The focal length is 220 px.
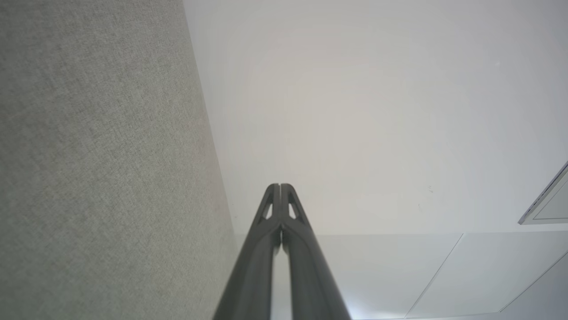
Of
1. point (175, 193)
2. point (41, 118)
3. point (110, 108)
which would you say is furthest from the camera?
point (175, 193)

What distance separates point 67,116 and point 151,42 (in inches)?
4.19

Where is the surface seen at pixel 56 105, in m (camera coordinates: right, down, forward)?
(-0.123, -0.026, 0.113)

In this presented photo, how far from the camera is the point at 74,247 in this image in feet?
0.396

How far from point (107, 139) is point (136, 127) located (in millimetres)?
28

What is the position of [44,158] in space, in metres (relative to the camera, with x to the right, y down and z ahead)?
(-0.123, 0.002, 0.107)

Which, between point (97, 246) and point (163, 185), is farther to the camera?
point (163, 185)

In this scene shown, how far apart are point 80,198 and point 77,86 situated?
0.220 feet

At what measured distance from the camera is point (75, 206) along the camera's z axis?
0.122 metres

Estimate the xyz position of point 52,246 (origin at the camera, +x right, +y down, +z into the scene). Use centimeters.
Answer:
(-12.3, 5.0, 10.9)

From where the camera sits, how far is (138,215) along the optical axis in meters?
0.170

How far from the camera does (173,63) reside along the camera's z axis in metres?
0.225

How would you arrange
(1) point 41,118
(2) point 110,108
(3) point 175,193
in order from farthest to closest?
(3) point 175,193 > (2) point 110,108 > (1) point 41,118

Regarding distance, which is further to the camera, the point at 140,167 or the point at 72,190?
the point at 140,167

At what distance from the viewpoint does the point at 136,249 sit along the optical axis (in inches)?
6.54

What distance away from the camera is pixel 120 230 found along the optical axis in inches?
5.98

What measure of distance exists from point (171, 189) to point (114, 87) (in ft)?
0.337

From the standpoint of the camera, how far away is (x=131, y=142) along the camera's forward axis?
0.164 m

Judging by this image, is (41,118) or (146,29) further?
(146,29)

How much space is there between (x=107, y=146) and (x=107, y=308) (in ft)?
0.358

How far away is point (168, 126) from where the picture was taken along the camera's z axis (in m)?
0.210

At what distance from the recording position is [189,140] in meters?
0.251

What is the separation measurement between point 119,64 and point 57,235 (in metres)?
0.117
